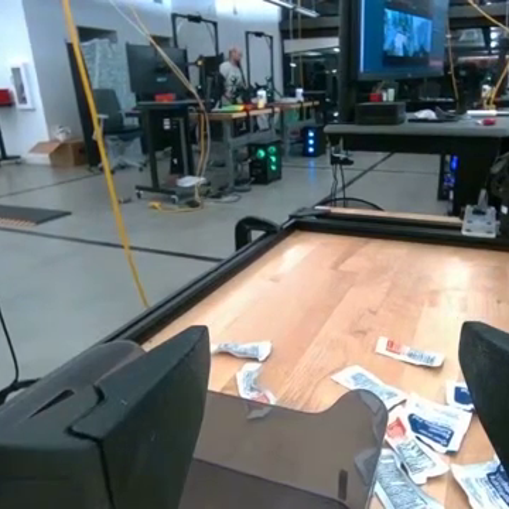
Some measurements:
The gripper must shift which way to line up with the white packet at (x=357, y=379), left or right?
right
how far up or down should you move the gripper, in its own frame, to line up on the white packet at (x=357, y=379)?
178 mm down
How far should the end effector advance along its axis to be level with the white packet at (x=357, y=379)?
241 mm
